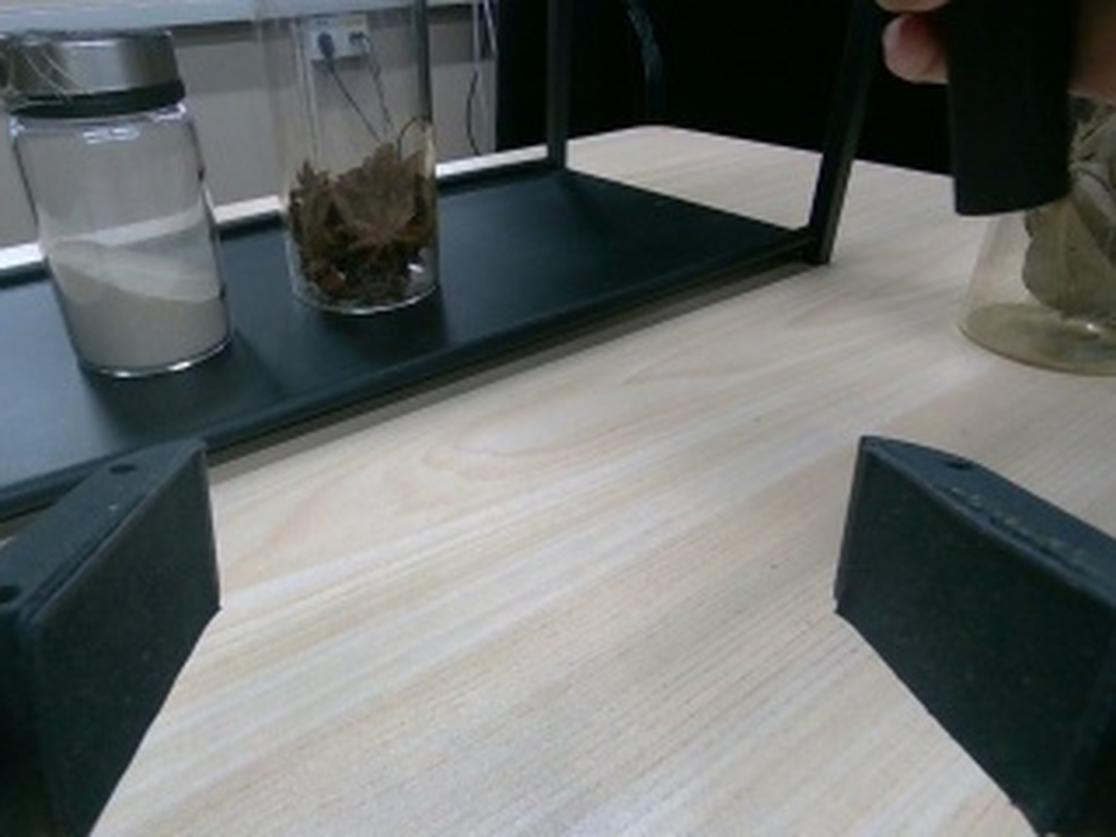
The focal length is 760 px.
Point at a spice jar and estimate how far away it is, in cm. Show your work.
Pixel: (88, 88)
Edge pixels: (36, 217), (201, 172)
Apparent size = sqrt((201 - 36)^2 + (217 - 172)^2) = 171 px
Actual size: about 5.3 cm
Depth = focal length * actual size / apparent size = 760 * 5.3 / 171 = 23.6 cm
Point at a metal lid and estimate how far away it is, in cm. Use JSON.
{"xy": [50, 64], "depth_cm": 21.7}
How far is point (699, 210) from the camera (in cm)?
41.8
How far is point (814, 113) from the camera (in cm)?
106.6
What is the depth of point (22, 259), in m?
0.413
